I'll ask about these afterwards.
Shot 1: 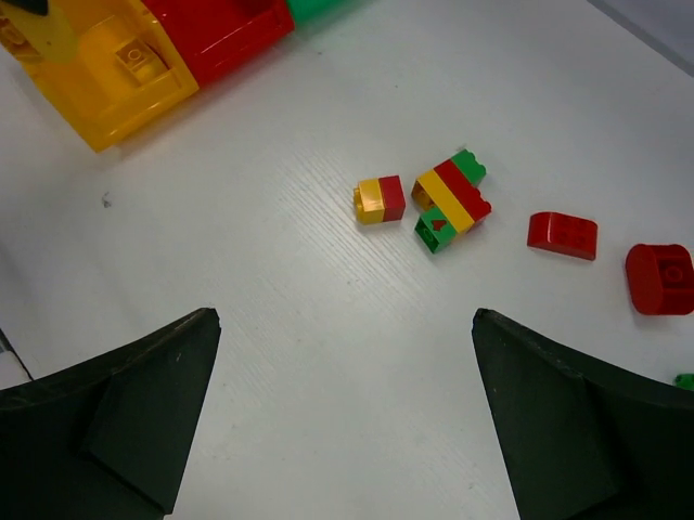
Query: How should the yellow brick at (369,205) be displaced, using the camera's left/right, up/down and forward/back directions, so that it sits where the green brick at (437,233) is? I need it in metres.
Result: Right by 0.058 m / down by 0.025 m / back by 0.008 m.
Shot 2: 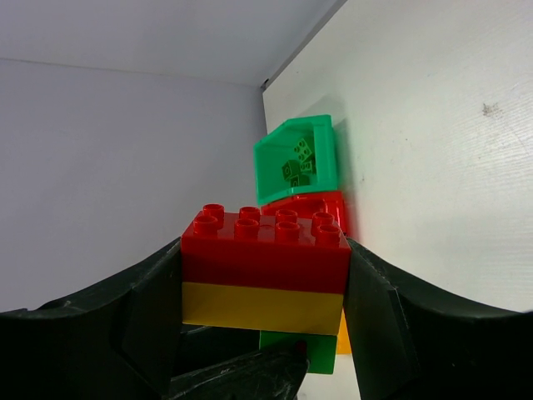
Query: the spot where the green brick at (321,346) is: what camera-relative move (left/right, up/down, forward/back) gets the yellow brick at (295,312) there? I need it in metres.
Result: Right by 0.010 m / down by 0.014 m / forward by 0.002 m.
